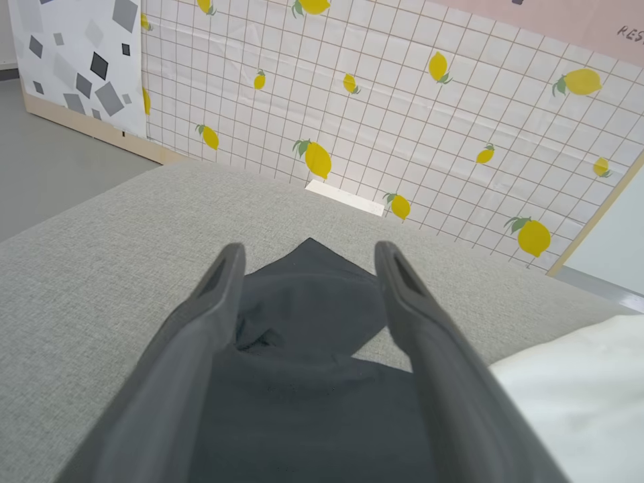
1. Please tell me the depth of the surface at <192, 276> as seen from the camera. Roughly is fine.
0.25 m
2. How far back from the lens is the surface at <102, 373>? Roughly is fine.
0.18 m
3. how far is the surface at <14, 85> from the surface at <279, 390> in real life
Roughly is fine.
1.78 m
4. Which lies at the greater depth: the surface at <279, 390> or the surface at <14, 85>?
The surface at <14, 85>
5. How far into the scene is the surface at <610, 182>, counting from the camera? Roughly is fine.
0.72 m
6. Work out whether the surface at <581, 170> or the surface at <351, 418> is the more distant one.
The surface at <581, 170>
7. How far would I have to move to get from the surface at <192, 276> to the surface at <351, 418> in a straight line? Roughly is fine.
0.15 m
